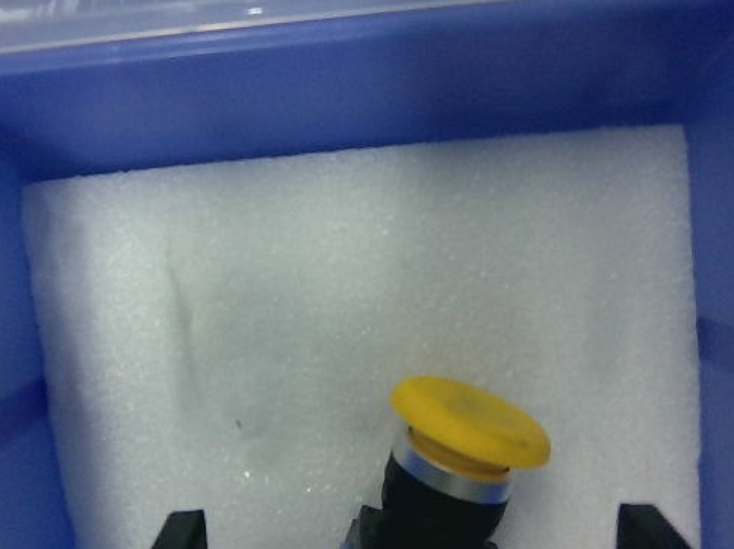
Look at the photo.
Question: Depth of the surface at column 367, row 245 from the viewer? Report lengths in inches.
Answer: 7.2 inches

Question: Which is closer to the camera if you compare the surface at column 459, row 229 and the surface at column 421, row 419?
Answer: the surface at column 421, row 419

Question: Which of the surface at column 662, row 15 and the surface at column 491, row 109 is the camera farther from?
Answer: the surface at column 491, row 109

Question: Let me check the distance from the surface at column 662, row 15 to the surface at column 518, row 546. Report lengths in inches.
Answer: 5.3 inches

